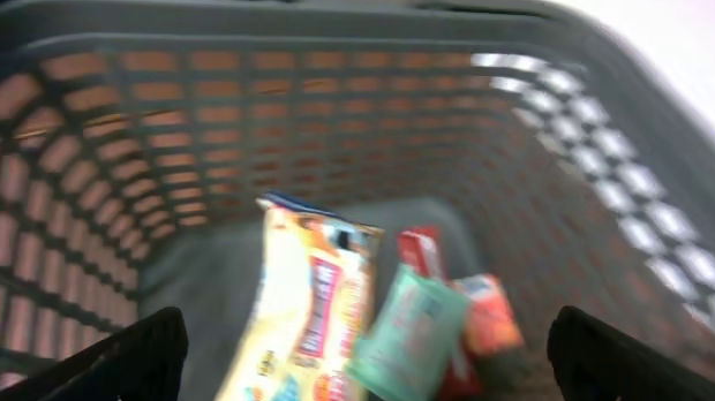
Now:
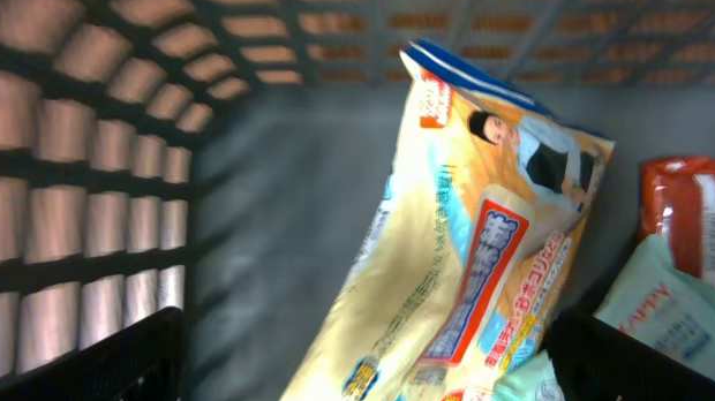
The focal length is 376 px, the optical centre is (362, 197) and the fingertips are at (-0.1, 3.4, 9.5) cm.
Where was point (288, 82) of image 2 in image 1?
[199, 223]
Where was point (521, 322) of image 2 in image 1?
[354, 325]
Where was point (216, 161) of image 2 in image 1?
[153, 277]
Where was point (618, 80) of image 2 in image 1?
[379, 198]
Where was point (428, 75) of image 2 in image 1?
[275, 205]
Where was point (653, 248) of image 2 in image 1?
[404, 270]
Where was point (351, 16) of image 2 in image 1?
[233, 183]
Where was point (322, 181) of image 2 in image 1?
[222, 277]
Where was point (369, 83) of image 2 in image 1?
[245, 219]
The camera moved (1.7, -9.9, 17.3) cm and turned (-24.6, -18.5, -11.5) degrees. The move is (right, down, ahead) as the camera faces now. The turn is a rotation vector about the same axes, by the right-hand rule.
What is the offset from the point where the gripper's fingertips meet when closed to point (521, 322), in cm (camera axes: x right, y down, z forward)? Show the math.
Match in image 1: (354, 325)
Lens distortion: small
Without the rotation = (354, 325) rotated by (24.6, 18.5, 11.5) degrees = (468, 168)
Shift in y = 168 − 322 = -154 px
Pixels from centre = 168 − 197 = -29 px
Depth = (focal length × move down − pixels from centre × move ahead) ÷ shift = (376 × (-9.9) − (-29) × 17.3) ÷ (-154) = (-3722.4 − (-501.7)) ÷ (-154) = -3220.7 ÷ (-154) = 20.9 cm
Right of the camera = (x − centre x) × depth ÷ focal length = (521 − 362) × 20.9 ÷ 376 = 8.8 cm
Down from the camera = (y − centre y) × depth ÷ focal length = (322 − 197) × 20.9 ÷ 376 = 6.9 cm
From the fingertips = (right, down, depth) − fingertips = (8.8, 6.9, 20.9) − (-0.1, 3.4, 9.5) = (8.9, 3.5, 11.4) cm
Would the fingertips close on that exact spot? no
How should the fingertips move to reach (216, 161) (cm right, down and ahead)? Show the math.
Match in image 1: (153, 277)
Lens distortion: small
Without the rotation = (153, 277) rotated by (24.6, 18.5, 11.5) degrees = (295, 85)
Shift in x = 295 − 216 = 79 px
Pixels from centre = 295 − 362 = -67 px
Depth = (focal length × move right − pixels from centre × move ahead) ÷ shift = (376 × 1.7 − (-67) × 17.3) ÷ 79 = (639.2 − (-1159.1)) ÷ 79 = 1798.3 ÷ 79 = 22.8 cm
Right of the camera = (x − centre x) × depth ÷ focal length = (216 − 362) × 22.8 ÷ 376 = -8.9 cm
Down from the camera = (y − centre y) × depth ÷ focal length = (161 − 197) × 22.8 ÷ 376 = -2.2 cm
From the fingertips = (right, down, depth) − fingertips = (-8.9, -2.2, 22.8) − (-0.1, 3.4, 9.5) = (-8.8, -5.6, 13.3) cm
Would the fingertips close on that exact spot? no
